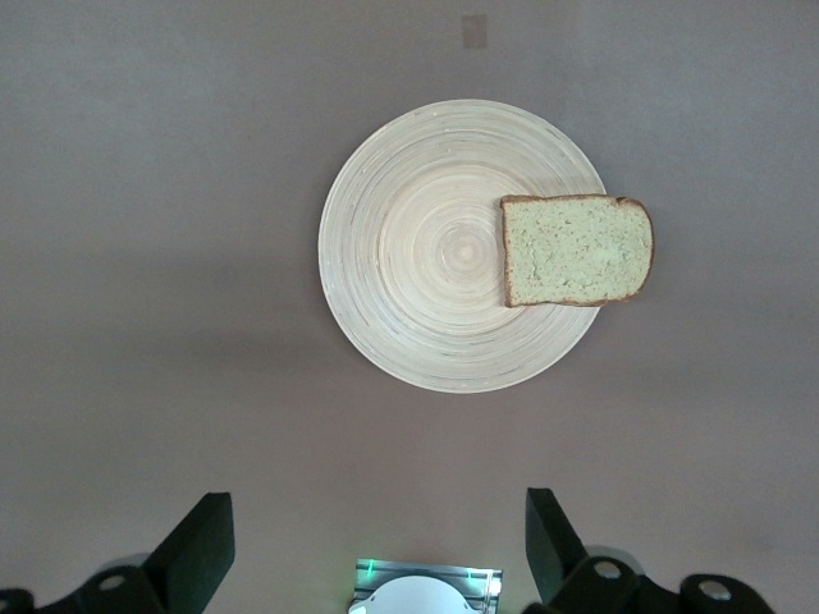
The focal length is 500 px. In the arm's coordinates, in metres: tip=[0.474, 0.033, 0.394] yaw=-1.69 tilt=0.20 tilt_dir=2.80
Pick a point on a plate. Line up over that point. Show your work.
Plate: pixel (411, 242)
Going straight down, the gripper lands at: (420, 267)
Offset right in the picture ≈ -0.008 m
Offset up in the picture ≈ 0.028 m
Picture right, in the arm's axes = (cos(yaw), sin(yaw)) = (cos(-1.69), sin(-1.69)) = (-0.119, -0.993)
Picture up, in the arm's axes = (-sin(yaw), cos(yaw)) = (0.993, -0.119)
Move = offset right × picture right + offset up × picture up = -0.008 × (-0.119, -0.993) + 0.028 × (0.993, -0.119) = (0.029, 0.005) m
New position = tip + move = (0.474, 0.033) + (0.029, 0.005) = (0.503, 0.038) m
Distance to move = √(0.029² + 0.005²) = 0.029 m
Already lined up (within 0.02 m)? 0.029 ≥ 0.02, so no
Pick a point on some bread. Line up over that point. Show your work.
Bread: pixel (581, 248)
Going straight down, the gripper lands at: (420, 267)
Offset right in the picture ≈ 0.162 m
Offset up in the picture ≈ 0.026 m
Picture right, in the arm's axes = (cos(yaw), sin(yaw)) = (cos(-1.69), sin(-1.69)) = (-0.119, -0.993)
Picture up, in the arm's axes = (-sin(yaw), cos(yaw)) = (0.993, -0.119)
Move = offset right × picture right + offset up × picture up = 0.162 × (-0.119, -0.993) + 0.026 × (0.993, -0.119) = (0.007, -0.164) m
New position = tip + move = (0.474, 0.033) + (0.007, -0.164) = (0.481, -0.131) m
Distance to move = √(0.007² + (-0.164)²) = 0.164 m
Already lined up (within 0.02 m)? 0.164 ≥ 0.02, so no
